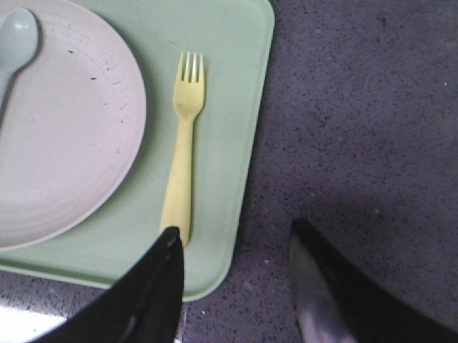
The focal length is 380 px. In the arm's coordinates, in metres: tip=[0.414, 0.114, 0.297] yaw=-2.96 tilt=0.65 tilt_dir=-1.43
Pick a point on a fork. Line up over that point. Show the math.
Fork: pixel (189, 84)
Where the gripper would land: (234, 257)
Offset right in the image ≈ -0.034 m
Offset up in the image ≈ 0.137 m
Image right, in the arm's axes = (cos(yaw), sin(yaw)) = (cos(-2.96), sin(-2.96)) = (-0.984, -0.181)
Image up, in the arm's axes = (-sin(yaw), cos(yaw)) = (0.181, -0.984)
Move = offset right × image right + offset up × image up = -0.034 × (-0.984, -0.181) + 0.137 × (0.181, -0.984) = (0.058, -0.129) m
New position = tip + move = (0.414, 0.114) + (0.058, -0.129) = (0.472, -0.015) m
Length of the move = √(0.058² + (-0.129)²) = 0.141 m
Lined up already (within 0.02 m)? 0.141 ≥ 0.02, so no
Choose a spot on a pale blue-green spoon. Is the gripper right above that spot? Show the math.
Pale blue-green spoon: pixel (17, 38)
Where the gripper would land: (234, 257)
Offset right in the image ≈ -0.169 m
Offset up in the image ≈ 0.169 m
Image right, in the arm's axes = (cos(yaw), sin(yaw)) = (cos(-2.96), sin(-2.96)) = (-0.984, -0.181)
Image up, in the arm's axes = (-sin(yaw), cos(yaw)) = (0.181, -0.984)
Move = offset right × image right + offset up × image up = -0.169 × (-0.984, -0.181) + 0.169 × (0.181, -0.984) = (0.197, -0.136) m
New position = tip + move = (0.414, 0.114) + (0.197, -0.136) = (0.611, -0.022) m
Length of the move = √(0.197² + (-0.136)²) = 0.239 m
Lined up (within 0.02 m)? 0.239 ≥ 0.02, so no
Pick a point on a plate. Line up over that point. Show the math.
Plate: pixel (73, 126)
Where the gripper would land: (234, 257)
Offset right in the image ≈ -0.125 m
Offset up in the image ≈ 0.101 m
Image right, in the arm's axes = (cos(yaw), sin(yaw)) = (cos(-2.96), sin(-2.96)) = (-0.984, -0.181)
Image up, in the arm's axes = (-sin(yaw), cos(yaw)) = (0.181, -0.984)
Move = offset right × image right + offset up × image up = -0.125 × (-0.984, -0.181) + 0.101 × (0.181, -0.984) = (0.141, -0.077) m
New position = tip + move = (0.414, 0.114) + (0.141, -0.077) = (0.555, 0.037) m
Length of the move = √(0.141² + (-0.077)²) = 0.161 m
Lined up already (within 0.02 m)? 0.161 ≥ 0.02, so no
